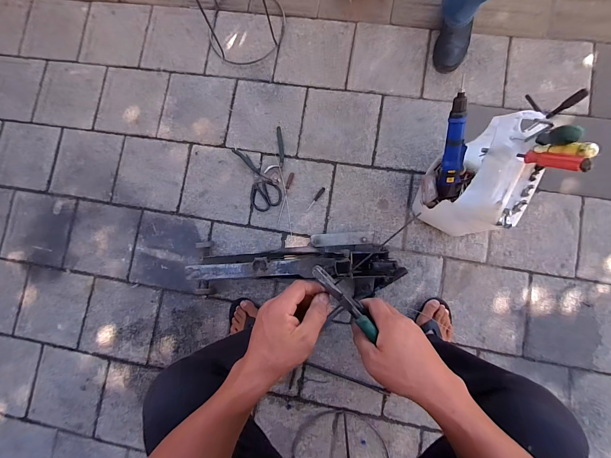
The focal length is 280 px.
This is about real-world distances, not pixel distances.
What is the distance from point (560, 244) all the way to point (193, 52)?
4.377 feet

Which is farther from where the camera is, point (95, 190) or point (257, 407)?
point (95, 190)

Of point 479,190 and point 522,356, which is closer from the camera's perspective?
point 479,190

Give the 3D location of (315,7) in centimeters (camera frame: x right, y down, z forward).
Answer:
(3.4, -76.7, 97.7)

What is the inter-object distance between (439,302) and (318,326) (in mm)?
588

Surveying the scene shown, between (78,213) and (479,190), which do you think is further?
(78,213)

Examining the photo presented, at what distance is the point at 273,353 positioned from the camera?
347 mm

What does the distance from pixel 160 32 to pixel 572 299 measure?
1591 millimetres

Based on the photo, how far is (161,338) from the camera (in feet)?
2.951

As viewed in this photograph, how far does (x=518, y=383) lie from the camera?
437 mm

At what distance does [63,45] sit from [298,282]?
131.6 centimetres

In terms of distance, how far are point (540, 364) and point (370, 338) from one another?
761mm

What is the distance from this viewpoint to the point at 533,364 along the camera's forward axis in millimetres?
808

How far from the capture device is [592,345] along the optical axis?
797 millimetres

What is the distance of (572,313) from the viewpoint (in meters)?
0.811

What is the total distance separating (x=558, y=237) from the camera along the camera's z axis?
32.90 inches

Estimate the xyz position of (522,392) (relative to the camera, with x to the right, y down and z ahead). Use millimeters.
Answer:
(320, 240, 416)

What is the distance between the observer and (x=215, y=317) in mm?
897

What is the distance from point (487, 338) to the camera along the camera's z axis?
2.714 ft

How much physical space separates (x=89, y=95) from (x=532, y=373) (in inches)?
66.65

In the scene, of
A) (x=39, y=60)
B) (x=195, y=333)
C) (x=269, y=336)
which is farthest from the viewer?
(x=39, y=60)

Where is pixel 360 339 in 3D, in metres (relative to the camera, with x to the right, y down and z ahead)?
(0.076, 0.153, 0.391)

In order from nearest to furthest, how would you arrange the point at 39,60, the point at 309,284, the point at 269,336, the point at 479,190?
1. the point at 269,336
2. the point at 309,284
3. the point at 479,190
4. the point at 39,60
